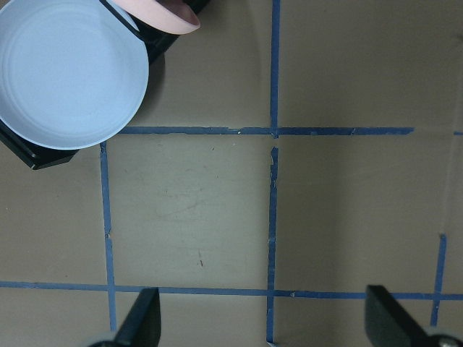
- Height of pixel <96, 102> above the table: 20 millimetres
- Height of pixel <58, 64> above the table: 17 millimetres
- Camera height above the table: 463 millimetres
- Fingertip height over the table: 314 millimetres
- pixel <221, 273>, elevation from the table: 0 millimetres
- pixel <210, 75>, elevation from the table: 0 millimetres
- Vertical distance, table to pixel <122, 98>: 27 millimetres
